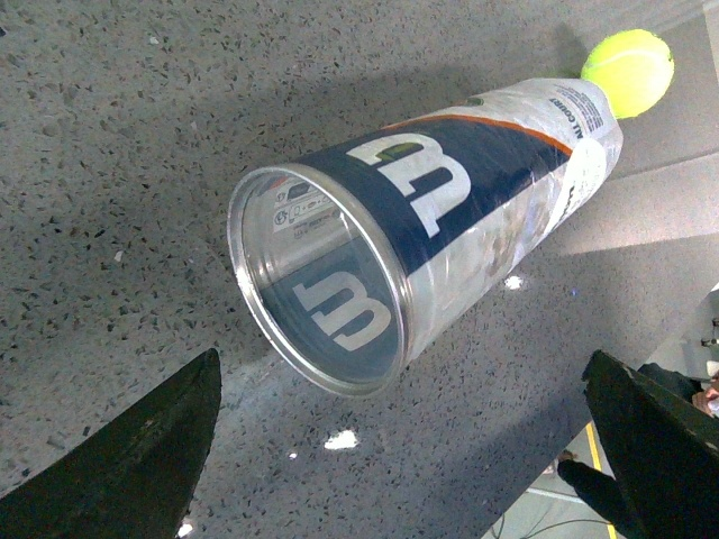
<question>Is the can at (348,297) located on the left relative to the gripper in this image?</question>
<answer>yep</answer>
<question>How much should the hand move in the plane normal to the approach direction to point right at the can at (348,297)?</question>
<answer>left by 1.3 centimetres, down by 3.3 centimetres</answer>
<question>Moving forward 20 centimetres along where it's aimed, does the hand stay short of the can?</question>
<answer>nope</answer>
